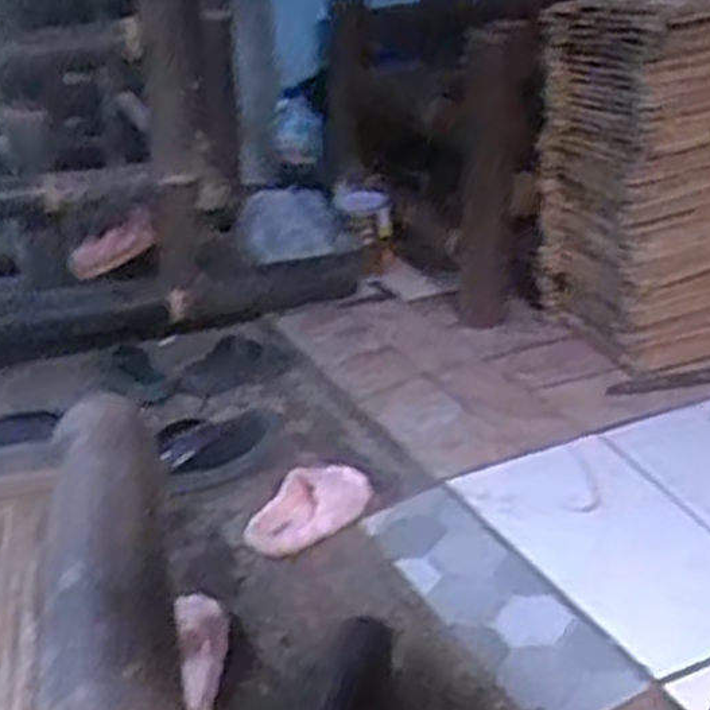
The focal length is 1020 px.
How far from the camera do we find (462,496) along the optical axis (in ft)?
4.02

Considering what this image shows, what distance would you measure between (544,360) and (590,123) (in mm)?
344

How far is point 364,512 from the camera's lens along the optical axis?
4.084 feet

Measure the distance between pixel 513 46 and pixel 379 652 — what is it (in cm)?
77.9

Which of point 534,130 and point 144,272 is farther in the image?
point 144,272

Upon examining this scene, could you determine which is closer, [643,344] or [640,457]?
[640,457]

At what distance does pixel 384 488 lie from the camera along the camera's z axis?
129.3 cm

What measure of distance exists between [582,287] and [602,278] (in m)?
0.04

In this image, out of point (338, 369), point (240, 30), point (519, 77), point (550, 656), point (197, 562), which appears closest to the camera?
point (550, 656)

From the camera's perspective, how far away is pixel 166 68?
1614 millimetres

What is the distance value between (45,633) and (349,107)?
1283mm

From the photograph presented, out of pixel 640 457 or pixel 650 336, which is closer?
pixel 640 457

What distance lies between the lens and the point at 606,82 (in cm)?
127.7

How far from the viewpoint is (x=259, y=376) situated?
152.4cm

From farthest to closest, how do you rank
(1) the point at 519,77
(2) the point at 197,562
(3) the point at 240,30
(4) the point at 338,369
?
(3) the point at 240,30 > (4) the point at 338,369 > (1) the point at 519,77 > (2) the point at 197,562

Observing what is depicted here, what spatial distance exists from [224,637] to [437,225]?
2.859ft

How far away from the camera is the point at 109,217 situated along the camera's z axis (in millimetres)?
1532

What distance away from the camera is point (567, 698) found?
947 millimetres

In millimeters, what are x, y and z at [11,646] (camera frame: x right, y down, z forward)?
(-204, 173, 607)

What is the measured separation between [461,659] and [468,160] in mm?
863

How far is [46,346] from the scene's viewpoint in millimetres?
1570

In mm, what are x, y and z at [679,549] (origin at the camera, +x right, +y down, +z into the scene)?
(355, 212, 1117)

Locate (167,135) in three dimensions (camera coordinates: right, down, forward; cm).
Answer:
(-31.8, -37.2, 171.5)
